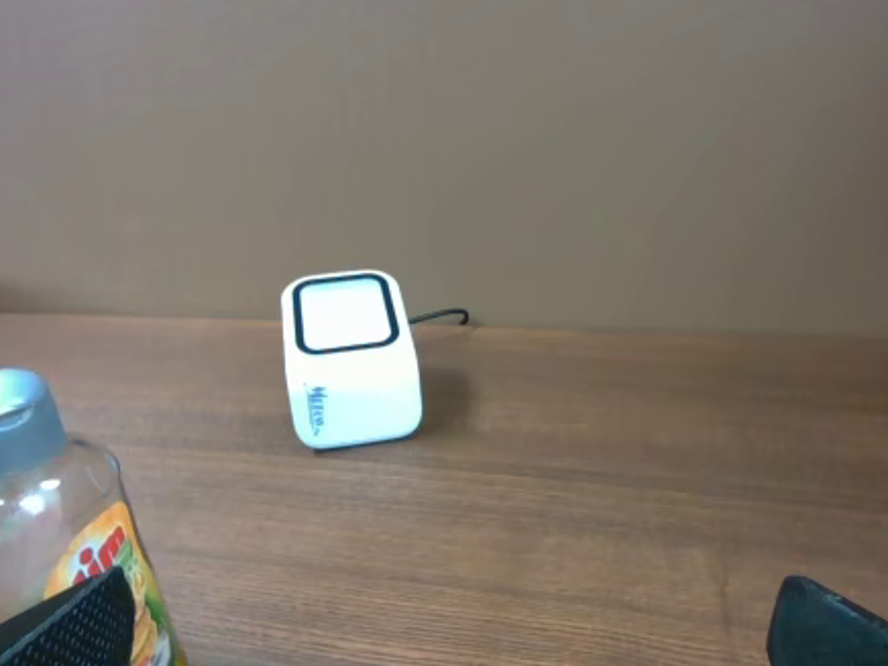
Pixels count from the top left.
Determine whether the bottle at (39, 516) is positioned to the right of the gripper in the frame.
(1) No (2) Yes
(1)
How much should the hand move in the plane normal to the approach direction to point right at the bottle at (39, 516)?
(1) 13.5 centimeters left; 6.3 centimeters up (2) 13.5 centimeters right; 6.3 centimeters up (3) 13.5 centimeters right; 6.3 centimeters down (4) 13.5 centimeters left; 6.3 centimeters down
(4)
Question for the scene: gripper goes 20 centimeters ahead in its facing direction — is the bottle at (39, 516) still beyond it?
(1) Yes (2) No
(2)
